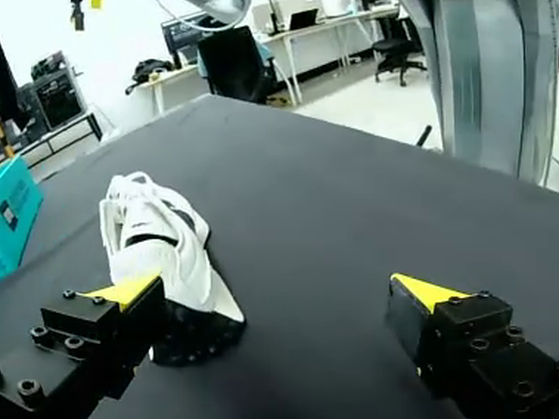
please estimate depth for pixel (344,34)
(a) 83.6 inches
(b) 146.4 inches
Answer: b
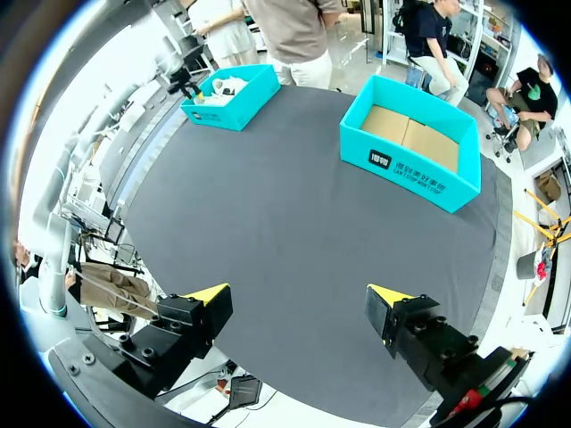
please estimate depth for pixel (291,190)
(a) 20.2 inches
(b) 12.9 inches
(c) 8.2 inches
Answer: a
